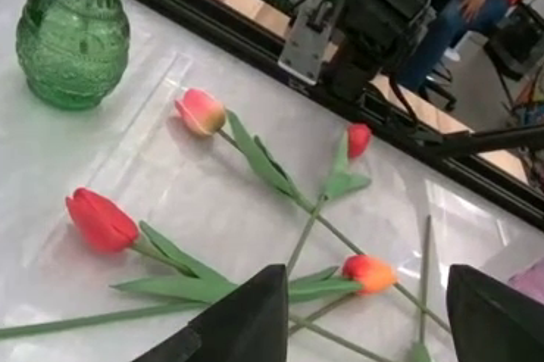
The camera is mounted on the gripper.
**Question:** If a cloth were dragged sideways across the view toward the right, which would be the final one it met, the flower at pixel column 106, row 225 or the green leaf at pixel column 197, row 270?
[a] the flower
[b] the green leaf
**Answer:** [b] the green leaf

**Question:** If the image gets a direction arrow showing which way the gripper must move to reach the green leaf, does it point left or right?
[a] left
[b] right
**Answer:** [a] left

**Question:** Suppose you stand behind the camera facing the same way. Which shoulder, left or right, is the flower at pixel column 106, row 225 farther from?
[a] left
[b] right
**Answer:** [b] right

